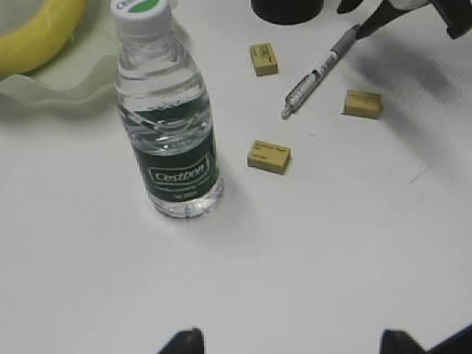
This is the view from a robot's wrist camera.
**Question:** For a robot that picked up the yellow eraser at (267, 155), which way would it carry it to reach the banana, left or right in the frame?
**Answer:** Left

**Question:** if the fingers only open to 10 mm, is the yellow eraser narrow enough for them?
**Answer:** No

**Question:** quick one: in the image, would the yellow eraser go down or up to get to the banana?
**Answer:** Up

